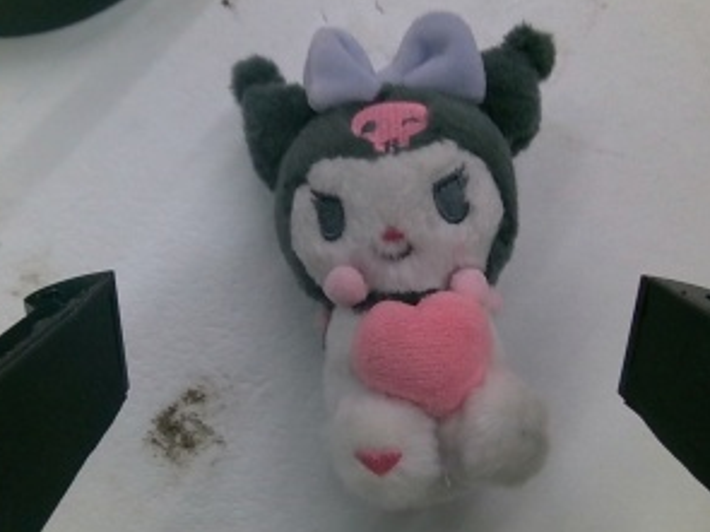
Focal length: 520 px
The surface at (169, 215) — depth? [mm] A rough figure will do. Leave out the unit.
=> 175
Given the surface at (600, 427) and the surface at (292, 253), return the one farther from the camera.
=> surface at (600, 427)
How far from the surface at (677, 487) is the surface at (600, 427)? [mm] A rough figure will do. Leave out the unit.
=> 25
Can you measure the surface at (292, 253) to the surface at (268, 172)? [mm] A rough figure will do. Leave out the unit.
=> 31
